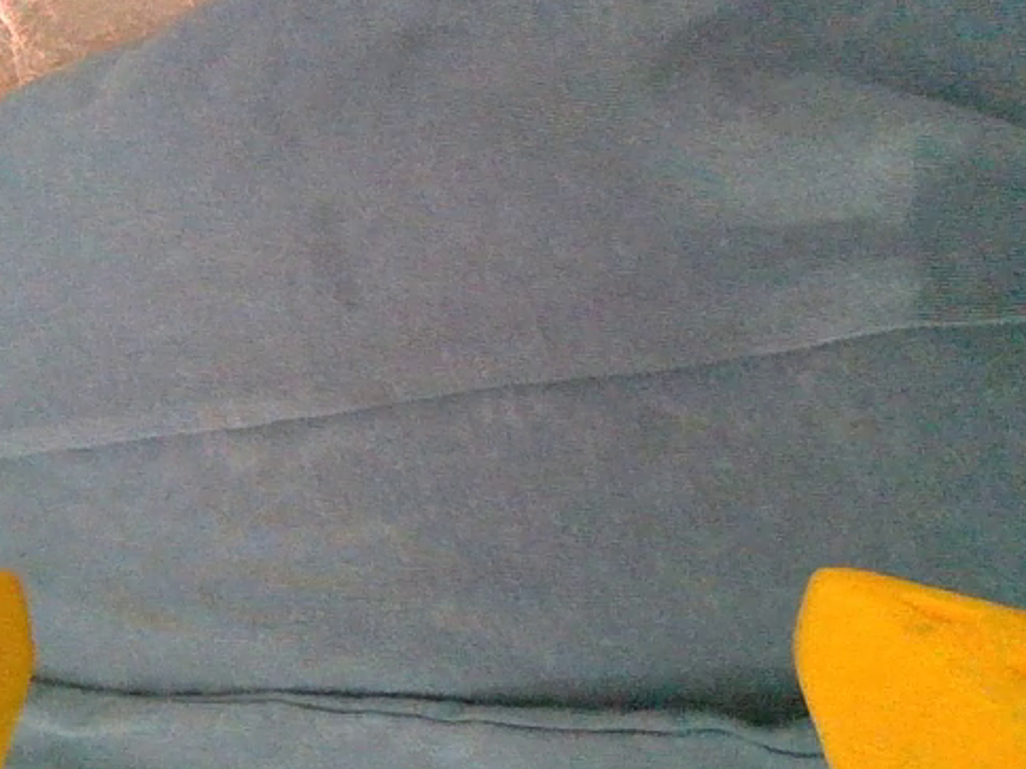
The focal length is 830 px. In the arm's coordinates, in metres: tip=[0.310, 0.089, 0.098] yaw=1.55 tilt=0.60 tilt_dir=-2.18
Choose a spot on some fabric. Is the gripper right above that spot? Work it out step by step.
Fabric: pixel (416, 348)
Spot straight below the gripper: (612, 429)
Offset right in the image ~ -0.043 m
Offset up in the image ~ 0.012 m
Image right, in the arm's axes = (cos(yaw), sin(yaw)) = (cos(1.55), sin(1.55)) = (0.021, 1.000)
Image up, in the arm's axes = (-sin(yaw), cos(yaw)) = (-1.000, 0.021)
Move = offset right * image right + offset up * image up = -0.043 * (0.021, 1.000) + 0.012 * (-1.000, 0.021) = (-0.013, -0.043) m
Goal = tip + move = (0.310, 0.089) + (-0.013, -0.043) = (0.297, 0.046) m
Length of the move = sqrt((-0.013)**2 + (-0.043)**2) = 0.045 m
Lined up (within 0.02 m)? 0.045 >= 0.02, so no
